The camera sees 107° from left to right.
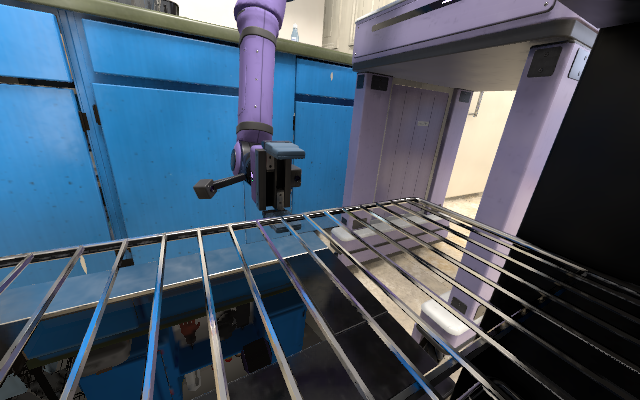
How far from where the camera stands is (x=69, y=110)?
70.0cm

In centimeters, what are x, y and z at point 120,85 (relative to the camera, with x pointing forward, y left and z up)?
(74.8, 62.6, 35.9)

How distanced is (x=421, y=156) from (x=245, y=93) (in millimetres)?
885

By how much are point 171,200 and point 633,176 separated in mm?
1086

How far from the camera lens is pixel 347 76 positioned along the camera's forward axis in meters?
1.08

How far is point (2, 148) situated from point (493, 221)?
1.27 meters

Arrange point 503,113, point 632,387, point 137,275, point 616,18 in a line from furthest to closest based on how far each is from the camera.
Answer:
point 503,113 → point 137,275 → point 632,387 → point 616,18

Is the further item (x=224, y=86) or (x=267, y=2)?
(x=224, y=86)

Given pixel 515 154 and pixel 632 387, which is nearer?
pixel 632 387

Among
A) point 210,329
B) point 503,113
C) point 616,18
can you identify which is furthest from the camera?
point 503,113

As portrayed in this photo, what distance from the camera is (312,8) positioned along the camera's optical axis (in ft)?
4.73

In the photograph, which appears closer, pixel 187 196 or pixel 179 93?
pixel 179 93

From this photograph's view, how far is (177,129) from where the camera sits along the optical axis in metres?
0.84

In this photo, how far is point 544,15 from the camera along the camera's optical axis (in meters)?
0.38

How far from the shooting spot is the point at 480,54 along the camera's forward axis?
499 mm

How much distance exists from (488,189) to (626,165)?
0.35 meters

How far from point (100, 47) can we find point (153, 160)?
0.34m

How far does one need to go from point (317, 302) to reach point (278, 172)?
310mm

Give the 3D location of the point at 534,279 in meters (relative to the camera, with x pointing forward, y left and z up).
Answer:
(0.240, -0.216, -0.080)

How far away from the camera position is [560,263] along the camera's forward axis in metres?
0.21

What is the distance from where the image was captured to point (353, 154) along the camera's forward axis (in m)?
0.90

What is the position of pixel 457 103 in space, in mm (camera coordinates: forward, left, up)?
(1053, -607, 426)

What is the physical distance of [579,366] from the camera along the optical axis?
0.11m
